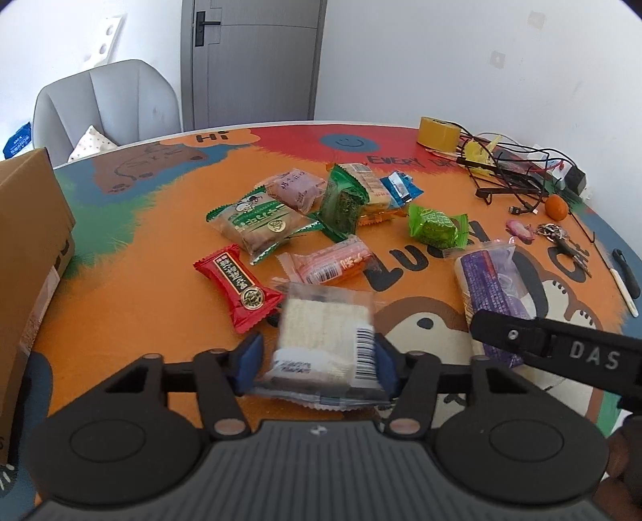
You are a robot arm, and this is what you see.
Range to the spot at pixel (390, 144)?
466 mm

distance from camera to the spot at pixel (269, 285)?
197 mm

Say how far the spot at pixel (390, 144) is from the spot at pixel (550, 179).
424 mm

Is the spot at pixel (550, 179) more in the foreground than the spot at pixel (118, 155)?
no

